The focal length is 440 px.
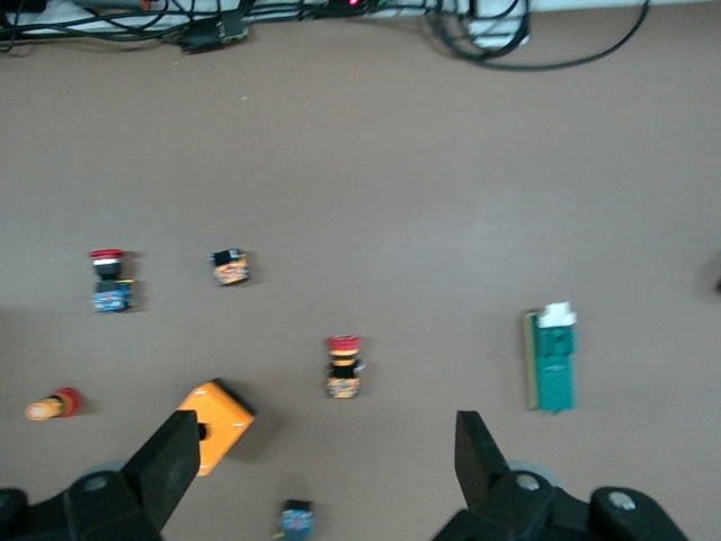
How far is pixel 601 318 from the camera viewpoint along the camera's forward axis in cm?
56.4

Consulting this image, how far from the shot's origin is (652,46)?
0.57m

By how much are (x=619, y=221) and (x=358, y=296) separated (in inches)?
13.98

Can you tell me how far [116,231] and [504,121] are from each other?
532 mm

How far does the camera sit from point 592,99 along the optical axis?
1.883 feet

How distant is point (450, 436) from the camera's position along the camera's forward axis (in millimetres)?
559

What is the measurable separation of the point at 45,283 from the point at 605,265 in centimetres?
73.6

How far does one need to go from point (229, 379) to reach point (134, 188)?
0.923 ft

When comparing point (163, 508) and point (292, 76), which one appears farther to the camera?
point (292, 76)

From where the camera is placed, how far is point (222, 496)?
559 mm

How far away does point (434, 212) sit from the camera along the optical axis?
571 mm

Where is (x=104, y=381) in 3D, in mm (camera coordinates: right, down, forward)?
(-339, 138, 566)

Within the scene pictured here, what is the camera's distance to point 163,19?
22.59 inches

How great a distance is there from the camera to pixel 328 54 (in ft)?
1.90

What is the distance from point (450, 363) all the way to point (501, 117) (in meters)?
0.33

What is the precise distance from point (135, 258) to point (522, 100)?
551 millimetres

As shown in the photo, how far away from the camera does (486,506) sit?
9.4cm

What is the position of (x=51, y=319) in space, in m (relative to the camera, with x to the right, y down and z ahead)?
(-0.412, 0.058, 0.570)

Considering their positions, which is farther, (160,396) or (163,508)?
(160,396)

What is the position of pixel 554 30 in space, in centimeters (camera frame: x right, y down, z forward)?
(25.5, -32.6, 57.7)
